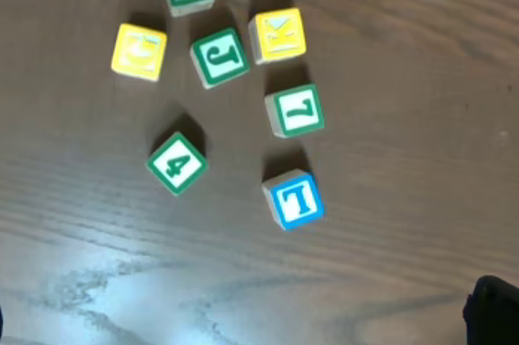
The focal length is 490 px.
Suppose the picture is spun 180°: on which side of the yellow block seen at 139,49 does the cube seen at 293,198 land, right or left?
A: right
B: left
B
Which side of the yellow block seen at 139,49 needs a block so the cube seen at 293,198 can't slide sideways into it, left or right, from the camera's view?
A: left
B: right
B
